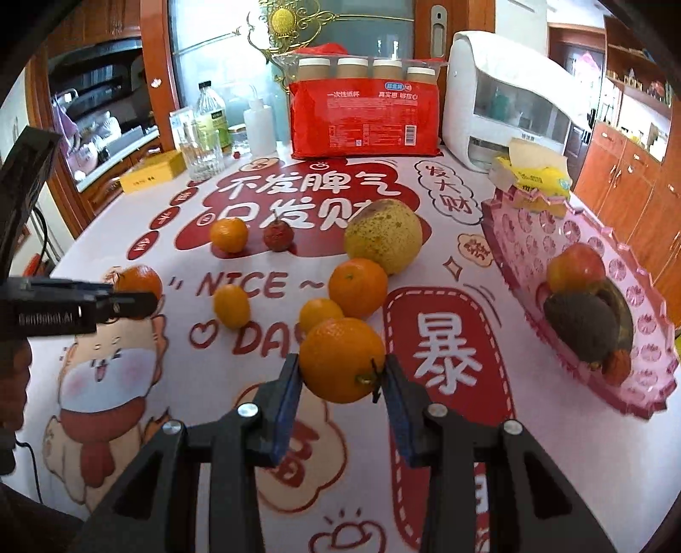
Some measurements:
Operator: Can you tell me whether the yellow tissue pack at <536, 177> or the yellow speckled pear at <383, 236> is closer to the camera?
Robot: yellow speckled pear
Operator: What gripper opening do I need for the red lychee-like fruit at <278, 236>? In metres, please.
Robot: 0.031
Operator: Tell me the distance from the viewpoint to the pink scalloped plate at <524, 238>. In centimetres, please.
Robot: 22.7
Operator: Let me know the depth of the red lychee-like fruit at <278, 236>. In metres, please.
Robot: 0.247
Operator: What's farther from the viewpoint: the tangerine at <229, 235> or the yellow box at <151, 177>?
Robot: yellow box
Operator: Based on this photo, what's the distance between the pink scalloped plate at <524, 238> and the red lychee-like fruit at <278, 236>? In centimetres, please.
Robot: 26.1
